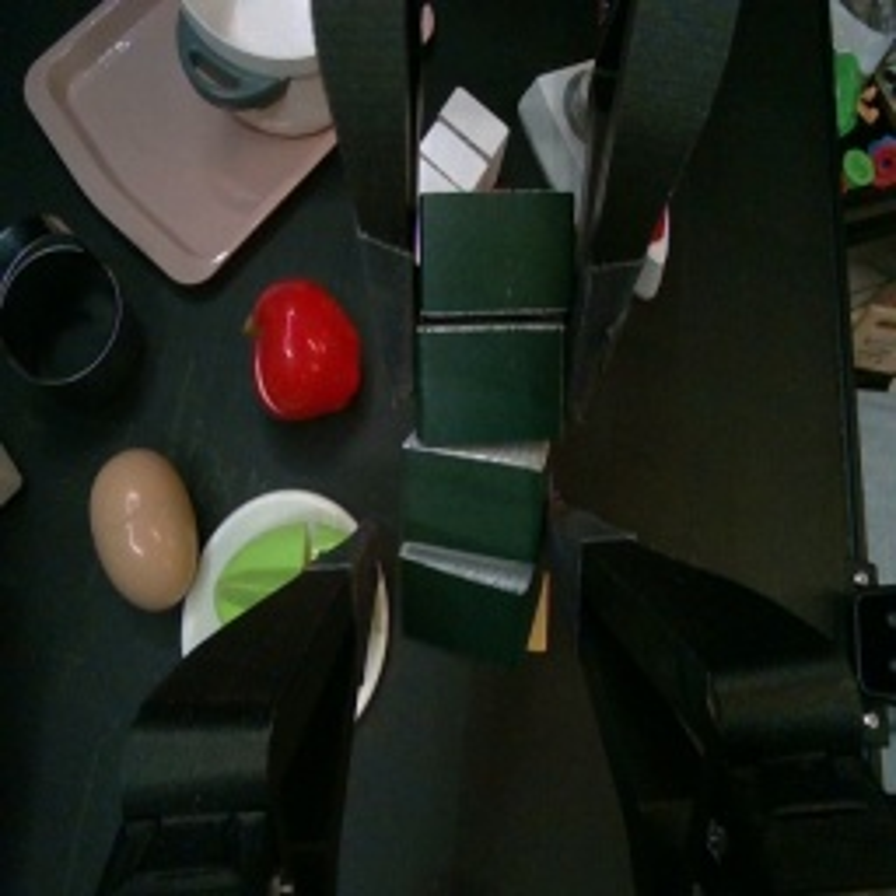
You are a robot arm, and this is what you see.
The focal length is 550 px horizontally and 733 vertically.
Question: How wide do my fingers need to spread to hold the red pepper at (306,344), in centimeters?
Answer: 5.2

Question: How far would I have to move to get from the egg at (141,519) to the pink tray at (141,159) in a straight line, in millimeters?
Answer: 178

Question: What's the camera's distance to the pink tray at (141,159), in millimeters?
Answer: 323

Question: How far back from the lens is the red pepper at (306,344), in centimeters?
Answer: 26.8

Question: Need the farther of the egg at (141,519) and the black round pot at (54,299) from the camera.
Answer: black round pot

